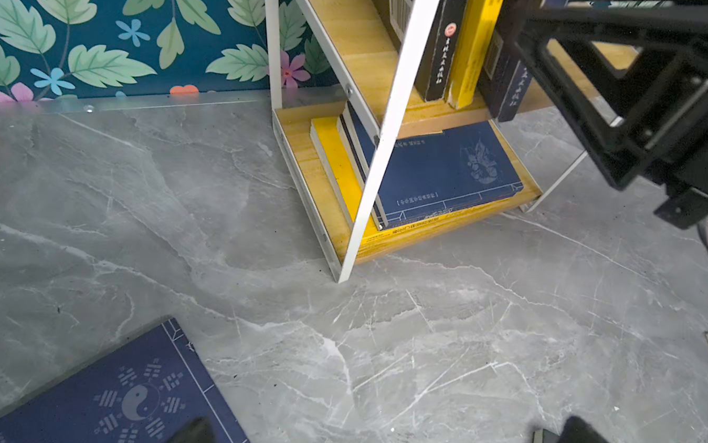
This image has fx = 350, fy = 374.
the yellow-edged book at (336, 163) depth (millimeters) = 375
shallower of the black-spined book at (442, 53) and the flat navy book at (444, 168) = black-spined book
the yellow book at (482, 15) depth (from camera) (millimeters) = 166
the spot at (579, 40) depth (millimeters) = 136
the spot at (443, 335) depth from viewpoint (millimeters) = 354
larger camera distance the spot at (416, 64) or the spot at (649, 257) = spot at (649, 257)
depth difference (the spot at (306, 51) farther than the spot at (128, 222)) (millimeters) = 126
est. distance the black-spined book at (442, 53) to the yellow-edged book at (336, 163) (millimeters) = 201
